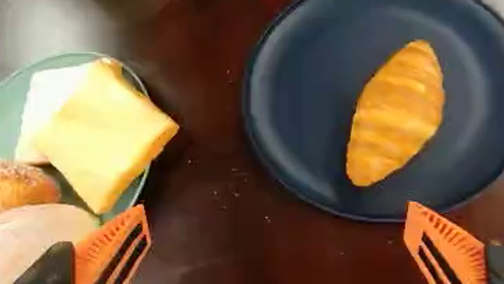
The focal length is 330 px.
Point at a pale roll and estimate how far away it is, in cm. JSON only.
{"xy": [30, 242], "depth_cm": 27.5}
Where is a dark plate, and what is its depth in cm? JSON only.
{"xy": [304, 137], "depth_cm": 31.3}
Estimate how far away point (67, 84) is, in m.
0.36
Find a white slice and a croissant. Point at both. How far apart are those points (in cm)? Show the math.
White slice: pixel (41, 103), depth ≈ 36.5 cm
Croissant: pixel (395, 114), depth ≈ 26.2 cm
Difference in the image plane ≈ 35.9 cm
Depth difference = 36.5 - 26.2 = 10.3 cm
Distance = √(difference in the image plane² + depth difference²) = √(35.9² + 10.3²) = 37.3 cm
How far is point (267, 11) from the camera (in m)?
0.38
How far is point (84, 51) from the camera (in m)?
0.42
